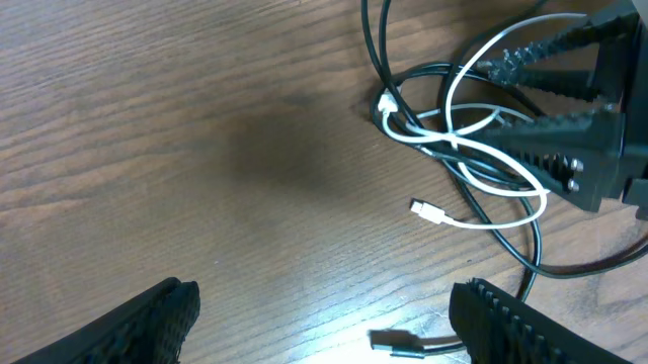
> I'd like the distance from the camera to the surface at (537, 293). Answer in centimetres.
Around 23.6 centimetres.
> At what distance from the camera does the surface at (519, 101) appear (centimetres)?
About 25.9 centimetres from the camera.
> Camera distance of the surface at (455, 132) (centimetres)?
The depth is 21.9 centimetres.
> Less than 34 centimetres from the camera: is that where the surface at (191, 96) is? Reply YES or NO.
YES
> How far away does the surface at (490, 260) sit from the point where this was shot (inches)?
Roughly 9.4 inches.
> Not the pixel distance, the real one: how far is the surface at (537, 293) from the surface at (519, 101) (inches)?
About 5.8 inches.
